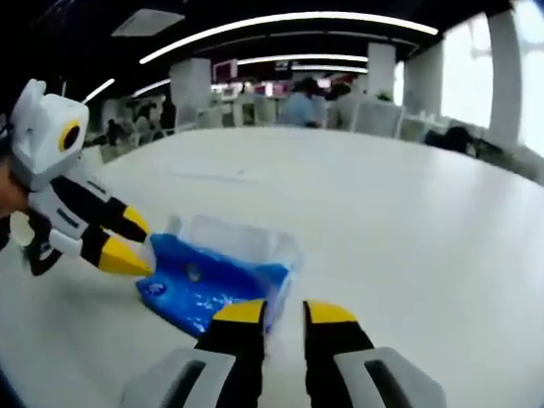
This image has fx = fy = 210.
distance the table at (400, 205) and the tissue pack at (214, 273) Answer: approx. 276 mm
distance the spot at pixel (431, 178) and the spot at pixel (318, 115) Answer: approx. 2390 mm
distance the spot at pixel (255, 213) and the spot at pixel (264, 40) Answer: approx. 5898 mm
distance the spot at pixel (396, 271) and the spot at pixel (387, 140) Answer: approx. 686 mm
